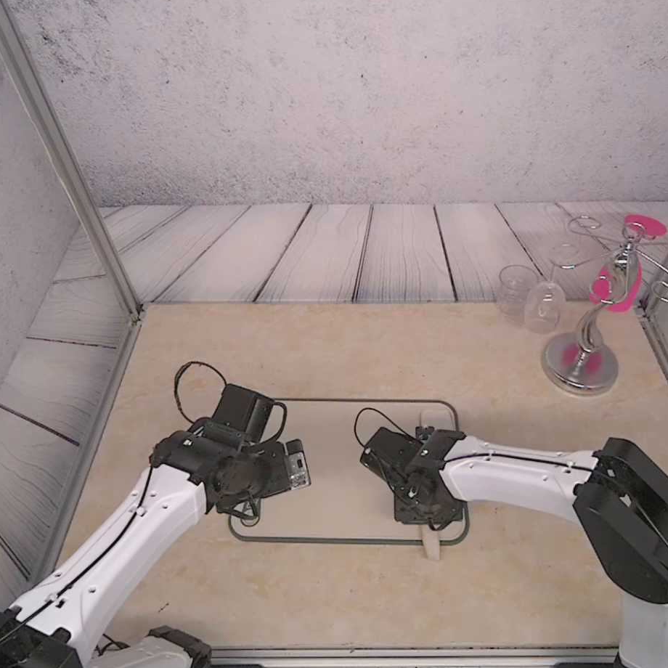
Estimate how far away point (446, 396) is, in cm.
108.1
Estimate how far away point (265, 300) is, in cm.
127.3
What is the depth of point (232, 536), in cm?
89.2
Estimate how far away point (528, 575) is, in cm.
85.8
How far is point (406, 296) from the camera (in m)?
1.27
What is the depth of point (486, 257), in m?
1.18
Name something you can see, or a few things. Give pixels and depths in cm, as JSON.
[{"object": "white ceramic knife", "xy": [432, 540], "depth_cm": 86.6}, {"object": "chrome pink glass holder stand", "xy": [572, 364], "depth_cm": 111.8}, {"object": "clear wine glass", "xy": [544, 303], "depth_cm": 103.7}, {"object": "clear drinking glass", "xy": [512, 280], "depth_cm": 121.9}]
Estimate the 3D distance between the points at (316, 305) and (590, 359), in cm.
59.2
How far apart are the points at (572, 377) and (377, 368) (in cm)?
40.5
